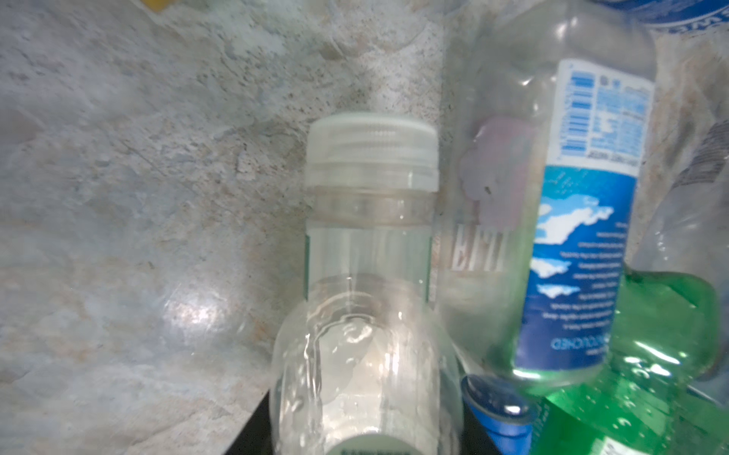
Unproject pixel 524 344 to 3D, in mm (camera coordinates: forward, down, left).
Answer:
(83, 34, -54)

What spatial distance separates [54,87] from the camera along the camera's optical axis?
0.272 ft

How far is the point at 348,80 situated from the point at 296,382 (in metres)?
0.106

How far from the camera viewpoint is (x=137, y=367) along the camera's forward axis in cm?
10.2

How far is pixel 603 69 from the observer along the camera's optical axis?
7.5 centimetres

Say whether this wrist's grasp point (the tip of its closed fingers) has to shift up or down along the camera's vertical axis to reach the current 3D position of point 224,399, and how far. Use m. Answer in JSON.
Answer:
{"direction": "down", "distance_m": 0.018}

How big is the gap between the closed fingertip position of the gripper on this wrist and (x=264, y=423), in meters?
0.037

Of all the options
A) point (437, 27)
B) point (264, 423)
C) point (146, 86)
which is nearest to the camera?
point (264, 423)

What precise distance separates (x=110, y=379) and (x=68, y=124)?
0.292 ft

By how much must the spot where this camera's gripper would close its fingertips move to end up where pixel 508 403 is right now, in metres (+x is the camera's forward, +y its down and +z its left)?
(0.011, 0.014, -0.062)

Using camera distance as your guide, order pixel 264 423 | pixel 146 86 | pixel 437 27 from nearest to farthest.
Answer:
pixel 264 423, pixel 146 86, pixel 437 27

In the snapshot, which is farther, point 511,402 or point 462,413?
point 511,402

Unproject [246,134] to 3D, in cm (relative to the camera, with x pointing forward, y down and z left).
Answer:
(10.0, -3.6, 4.4)

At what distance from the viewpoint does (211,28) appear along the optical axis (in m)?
0.091

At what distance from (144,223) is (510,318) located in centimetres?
13.4

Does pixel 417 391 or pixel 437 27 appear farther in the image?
pixel 437 27

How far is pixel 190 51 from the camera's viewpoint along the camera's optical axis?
9.1 centimetres

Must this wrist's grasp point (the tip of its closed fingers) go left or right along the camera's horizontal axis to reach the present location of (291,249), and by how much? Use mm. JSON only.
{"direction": "left", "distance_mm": 29}

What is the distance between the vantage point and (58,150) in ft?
0.281

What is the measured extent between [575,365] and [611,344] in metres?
0.039

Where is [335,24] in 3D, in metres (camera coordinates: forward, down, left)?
(0.101, -0.078, 0.009)

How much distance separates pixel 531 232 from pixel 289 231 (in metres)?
0.089

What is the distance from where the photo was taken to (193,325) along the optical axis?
4.15 inches

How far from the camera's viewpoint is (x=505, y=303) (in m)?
0.087

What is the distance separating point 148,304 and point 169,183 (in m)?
0.045

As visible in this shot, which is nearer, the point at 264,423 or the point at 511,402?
the point at 264,423

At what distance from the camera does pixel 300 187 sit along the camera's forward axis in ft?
0.354
